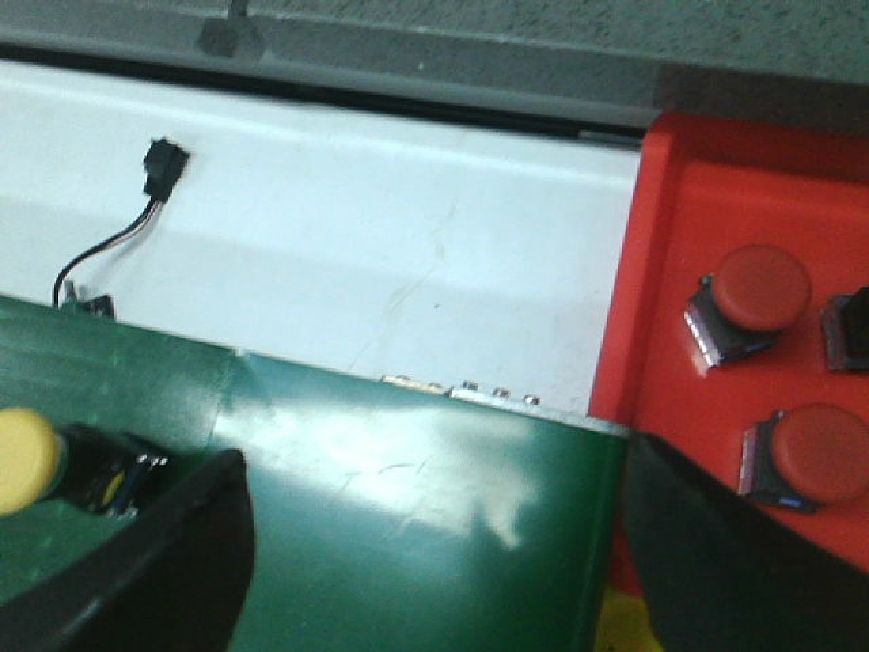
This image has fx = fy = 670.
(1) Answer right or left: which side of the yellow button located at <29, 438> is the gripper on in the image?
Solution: right
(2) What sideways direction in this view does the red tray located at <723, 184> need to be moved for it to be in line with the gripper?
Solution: left
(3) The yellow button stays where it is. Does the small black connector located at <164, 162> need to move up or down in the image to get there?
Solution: down
